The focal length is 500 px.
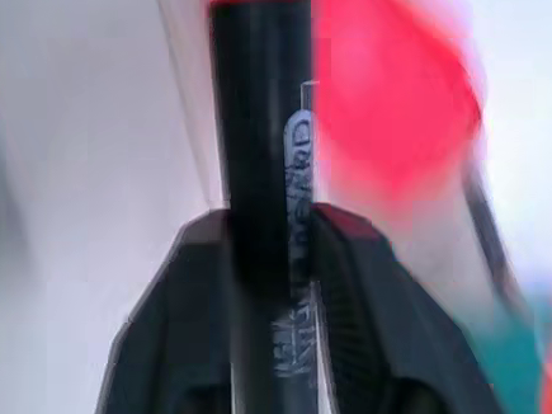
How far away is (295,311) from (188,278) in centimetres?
3.4

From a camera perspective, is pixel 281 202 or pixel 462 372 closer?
pixel 462 372

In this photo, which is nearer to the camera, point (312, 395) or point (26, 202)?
point (312, 395)

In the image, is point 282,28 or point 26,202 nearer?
point 282,28

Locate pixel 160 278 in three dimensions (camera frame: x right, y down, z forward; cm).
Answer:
(-1.7, 1.0, 7.2)

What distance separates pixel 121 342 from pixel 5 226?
8.25 inches

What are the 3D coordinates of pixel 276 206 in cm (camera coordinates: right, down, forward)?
(0.0, 0.0, 9.3)

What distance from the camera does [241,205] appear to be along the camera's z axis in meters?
0.094

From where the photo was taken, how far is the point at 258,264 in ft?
0.313

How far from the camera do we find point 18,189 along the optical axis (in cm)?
25.0

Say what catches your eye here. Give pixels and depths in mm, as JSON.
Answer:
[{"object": "marker", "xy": [265, 206], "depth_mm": 92}]

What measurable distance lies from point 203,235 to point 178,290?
17mm

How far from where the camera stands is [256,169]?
0.298 ft

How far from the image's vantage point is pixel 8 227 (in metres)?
0.239

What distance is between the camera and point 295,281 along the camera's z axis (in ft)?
0.319

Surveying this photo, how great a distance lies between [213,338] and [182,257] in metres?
0.017

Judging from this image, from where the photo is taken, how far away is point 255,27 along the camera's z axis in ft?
0.271

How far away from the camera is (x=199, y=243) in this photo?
0.264 feet
